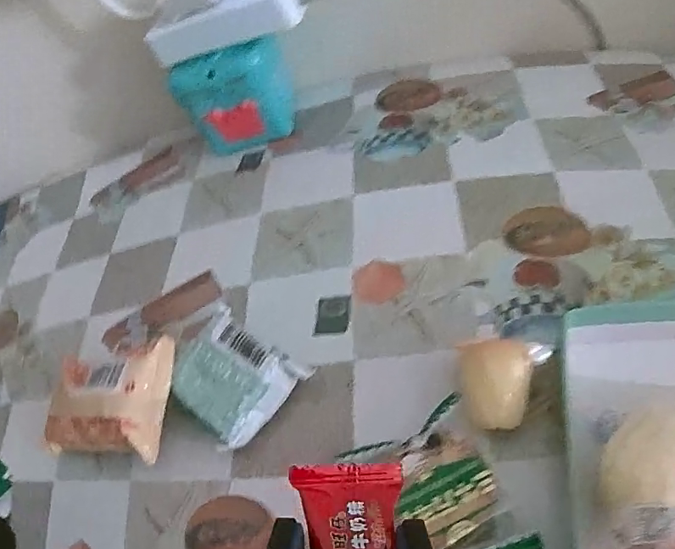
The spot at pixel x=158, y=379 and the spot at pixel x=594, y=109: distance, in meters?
~0.352 meters.
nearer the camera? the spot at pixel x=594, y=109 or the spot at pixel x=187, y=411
The spot at pixel x=187, y=411.
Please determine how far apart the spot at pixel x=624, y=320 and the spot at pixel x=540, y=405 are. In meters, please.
~0.060 meters.
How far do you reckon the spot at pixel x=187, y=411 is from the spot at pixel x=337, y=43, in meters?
~0.321 meters.
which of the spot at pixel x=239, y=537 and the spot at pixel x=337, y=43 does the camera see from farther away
The spot at pixel x=337, y=43.
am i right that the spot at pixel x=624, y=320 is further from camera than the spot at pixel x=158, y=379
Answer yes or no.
No.
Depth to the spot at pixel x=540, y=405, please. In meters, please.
~0.233 meters.
